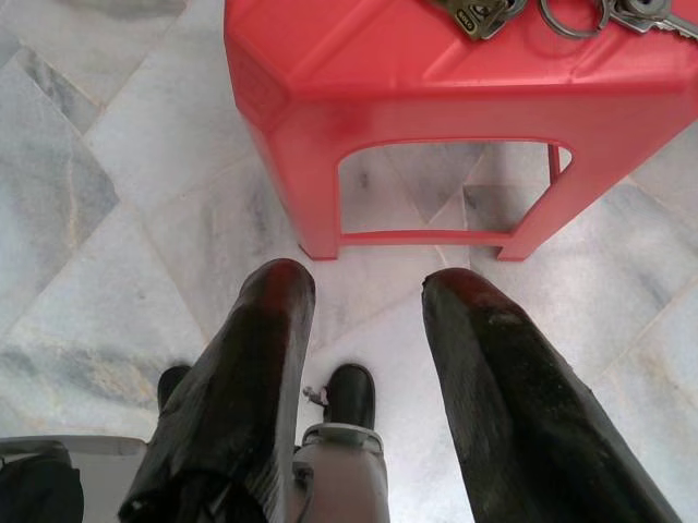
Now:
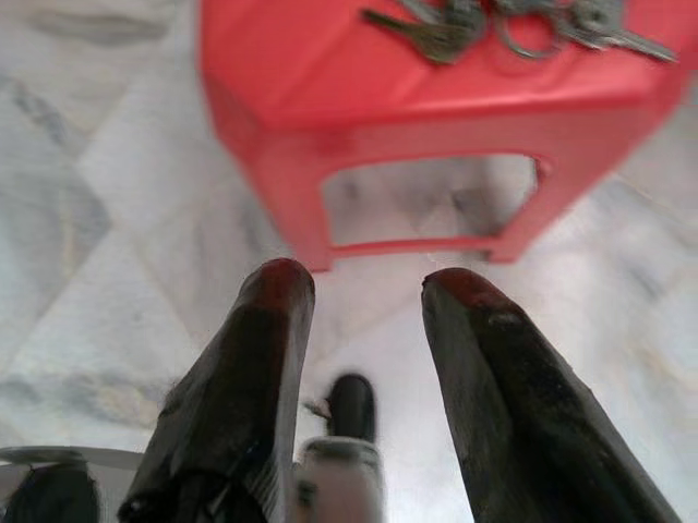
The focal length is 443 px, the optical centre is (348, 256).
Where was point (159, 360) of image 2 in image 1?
[159, 339]
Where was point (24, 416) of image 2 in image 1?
[21, 388]
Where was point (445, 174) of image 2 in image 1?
[458, 168]
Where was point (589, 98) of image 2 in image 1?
[628, 83]
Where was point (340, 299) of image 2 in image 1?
[345, 288]
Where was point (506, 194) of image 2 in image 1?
[519, 192]
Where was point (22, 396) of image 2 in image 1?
[19, 367]
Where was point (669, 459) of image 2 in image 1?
[665, 467]
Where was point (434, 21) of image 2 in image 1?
out of view
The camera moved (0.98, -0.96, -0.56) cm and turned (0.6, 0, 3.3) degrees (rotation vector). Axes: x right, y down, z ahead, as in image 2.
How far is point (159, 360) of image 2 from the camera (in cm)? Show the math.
Match in image 1: (159, 339)
Lens distortion: small
With the camera's turn undone = (159, 339) rotated by (-0.6, 0, -3.3) degrees = (164, 355)
Parallax in x = 164 - 159 = 5 px, too small to triangulate
Estimated depth ≈ 66.6 cm
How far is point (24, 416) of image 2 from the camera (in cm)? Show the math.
Match in image 1: (21, 388)
Lens distortion: small
With the camera's turn undone = (21, 388) rotated by (-0.6, 0, -3.3) degrees = (28, 412)
Parallax in x = 28 - 24 = 4 px, too small to triangulate
Estimated depth ≈ 68.2 cm
